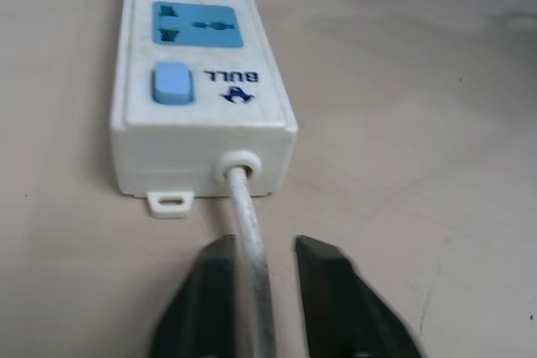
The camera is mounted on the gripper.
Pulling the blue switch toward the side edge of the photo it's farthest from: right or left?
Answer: Right.
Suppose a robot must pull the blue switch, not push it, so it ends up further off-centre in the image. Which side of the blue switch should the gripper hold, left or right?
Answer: Left.
